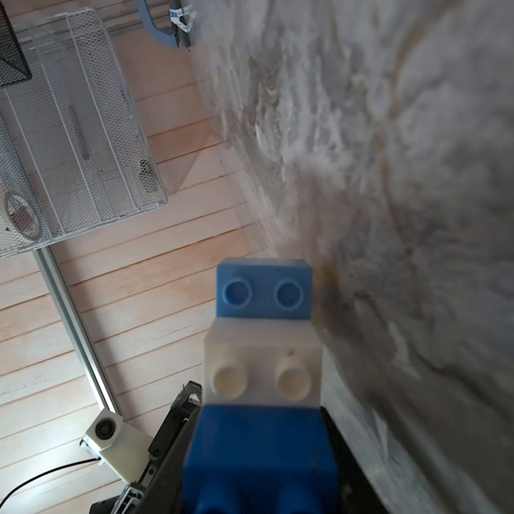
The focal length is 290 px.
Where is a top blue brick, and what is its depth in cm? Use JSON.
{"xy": [262, 287], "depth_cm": 9.4}
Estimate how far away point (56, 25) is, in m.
0.47
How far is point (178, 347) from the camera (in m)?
0.71
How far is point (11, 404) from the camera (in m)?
0.67
